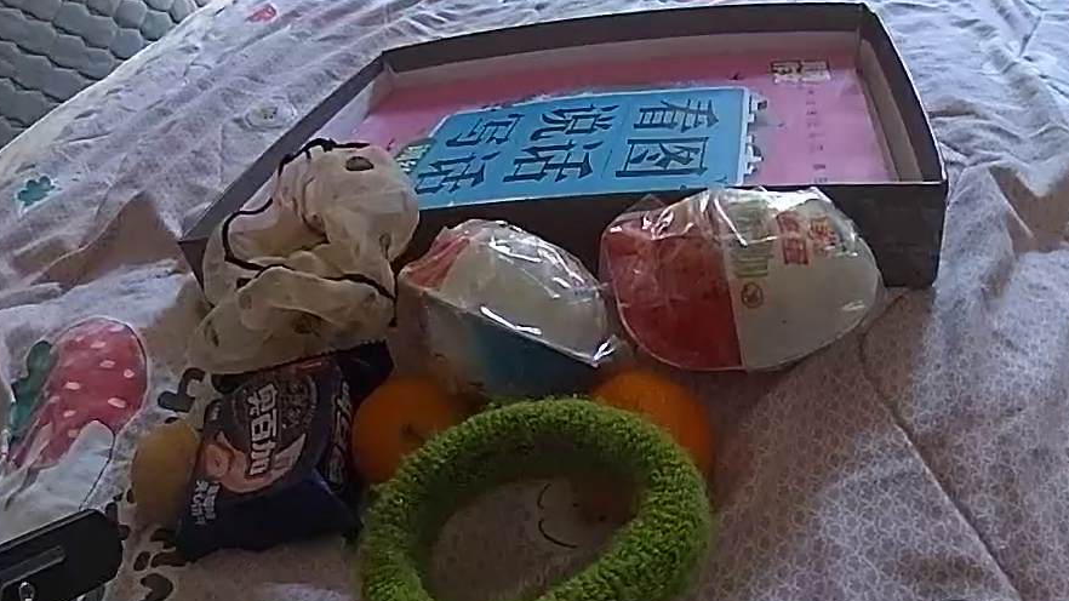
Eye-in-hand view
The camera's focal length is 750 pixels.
the red-and-white plastic-wrapped egg-shaped snack aperture needed: 6.9 cm.
closest to lens, the red-and-white plastic-wrapped egg-shaped snack or the grey cardboard tray: The red-and-white plastic-wrapped egg-shaped snack.
